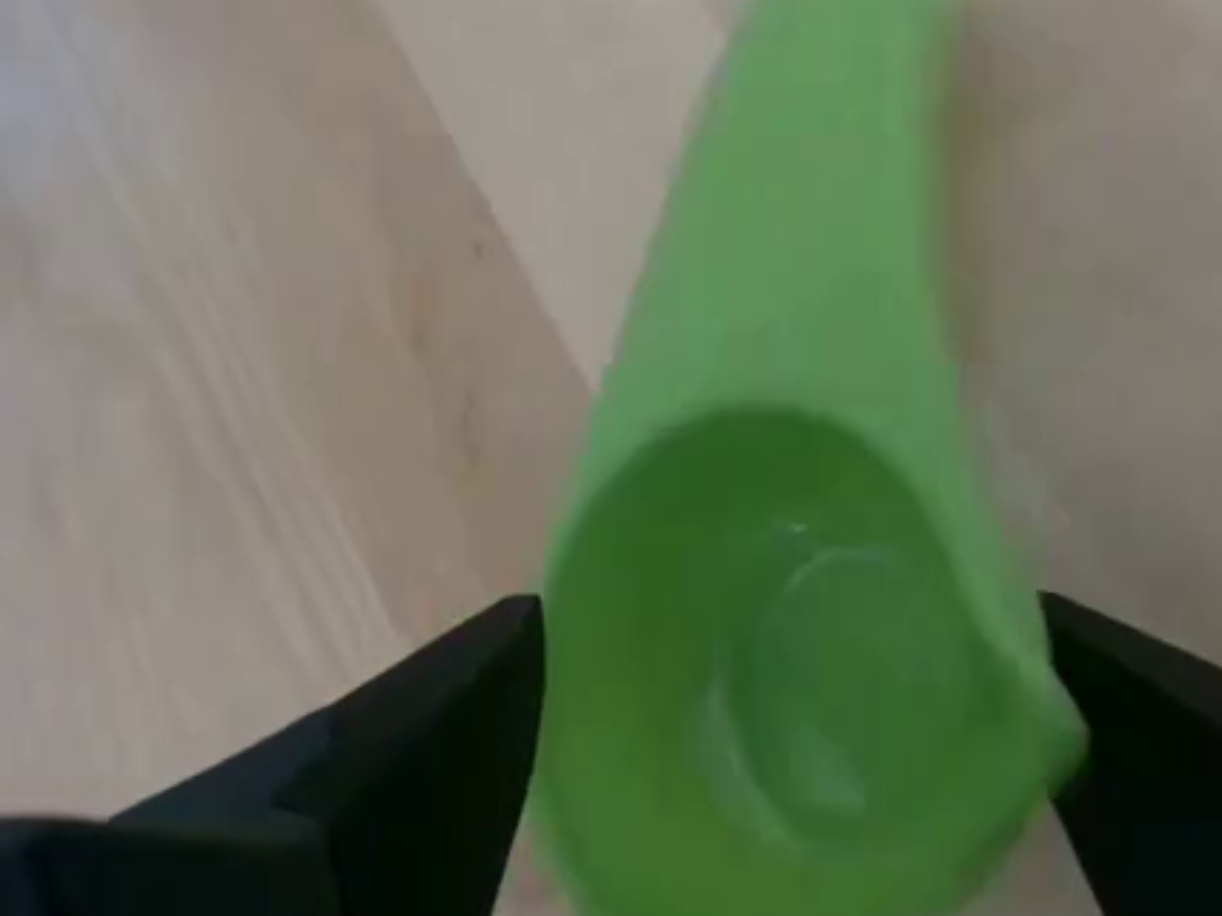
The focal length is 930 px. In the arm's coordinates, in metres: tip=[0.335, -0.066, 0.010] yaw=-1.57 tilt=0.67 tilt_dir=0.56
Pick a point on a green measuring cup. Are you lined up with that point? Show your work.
Green measuring cup: pixel (811, 728)
Spot straight below the gripper: (783, 629)
Gap right in the image ≈ 0.003 m
Gap up in the image ≈ -0.012 m
Image right, in the arm's axes = (cos(yaw), sin(yaw)) = (cos(-1.57), sin(-1.57)) = (0.001, -1.000)
Image up, in the arm's axes = (-sin(yaw), cos(yaw)) = (1.000, 0.001)
Move = gap right × image right + gap up × image up = 0.003 × (0.001, -1.000) + (-0.012) × (1.000, 0.001) = (-0.012, -0.003) m
New position = tip + move = (0.335, -0.066) + (-0.012, -0.003) = (0.323, -0.069) m
Length of the move = √((-0.012)² + (-0.003)²) = 0.012 m
Lined up (within 0.02 m)? 0.012 < 0.02, so yes
